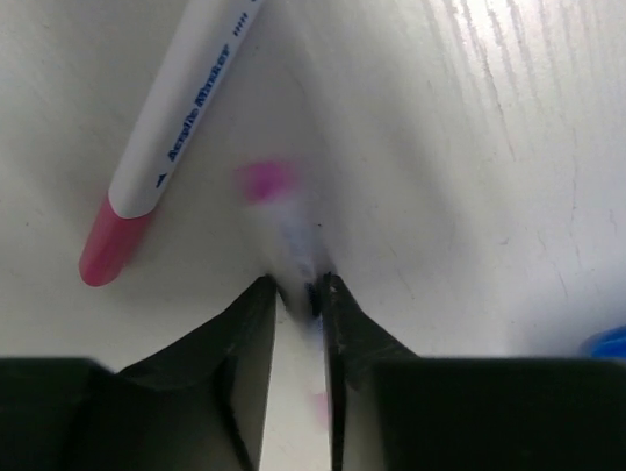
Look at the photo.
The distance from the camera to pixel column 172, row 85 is 105 mm.
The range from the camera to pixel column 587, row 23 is 100 mm.
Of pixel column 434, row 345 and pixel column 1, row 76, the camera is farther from pixel column 434, row 345.
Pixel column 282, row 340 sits 167 mm from the camera.
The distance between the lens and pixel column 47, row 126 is 115 mm.
